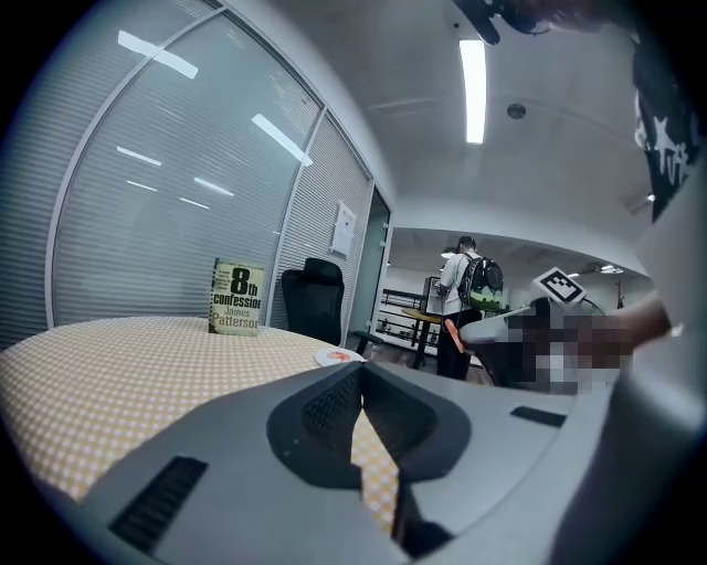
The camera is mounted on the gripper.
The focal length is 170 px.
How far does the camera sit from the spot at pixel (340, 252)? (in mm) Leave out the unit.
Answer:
1587
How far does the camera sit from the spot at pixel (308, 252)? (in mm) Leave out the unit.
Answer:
1224
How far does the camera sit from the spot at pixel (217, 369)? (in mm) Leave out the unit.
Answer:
291
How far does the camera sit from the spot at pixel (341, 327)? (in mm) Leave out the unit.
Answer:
1845
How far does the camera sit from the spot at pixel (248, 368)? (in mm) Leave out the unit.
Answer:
339
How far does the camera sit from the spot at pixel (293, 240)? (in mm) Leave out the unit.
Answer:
1074
